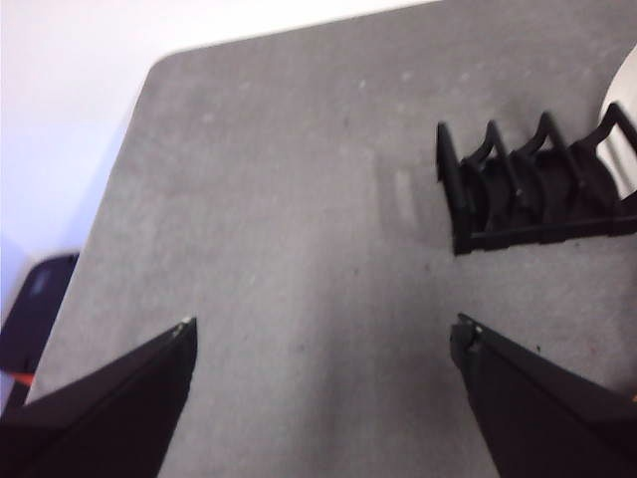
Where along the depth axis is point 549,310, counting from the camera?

Roughly 0.415 meters.

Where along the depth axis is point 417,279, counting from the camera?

Roughly 0.459 meters.

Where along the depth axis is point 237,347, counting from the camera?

Roughly 0.451 meters.

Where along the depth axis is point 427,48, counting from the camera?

Roughly 0.691 meters.

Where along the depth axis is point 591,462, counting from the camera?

Roughly 0.076 meters.

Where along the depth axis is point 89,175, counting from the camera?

Roughly 1.021 meters.

